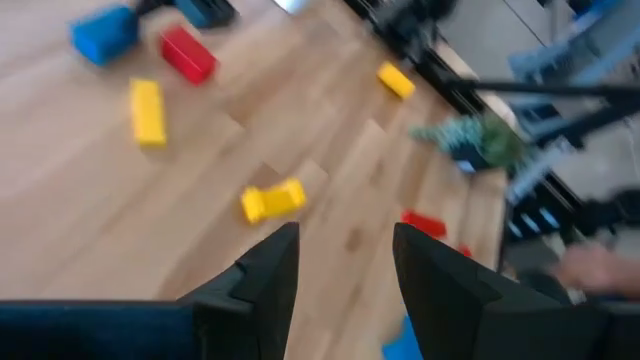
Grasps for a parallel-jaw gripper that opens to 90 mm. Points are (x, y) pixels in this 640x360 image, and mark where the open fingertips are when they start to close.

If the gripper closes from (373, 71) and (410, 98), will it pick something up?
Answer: Yes

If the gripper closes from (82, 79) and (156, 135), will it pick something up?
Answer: No

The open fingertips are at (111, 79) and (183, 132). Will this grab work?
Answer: Yes

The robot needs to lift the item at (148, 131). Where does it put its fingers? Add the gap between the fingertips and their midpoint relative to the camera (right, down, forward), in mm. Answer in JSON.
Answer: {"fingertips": [[122, 115], [171, 117]], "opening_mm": 46, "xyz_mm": [-183, -70, 338]}

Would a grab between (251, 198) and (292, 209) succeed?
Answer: No

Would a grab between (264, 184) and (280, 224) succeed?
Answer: Yes

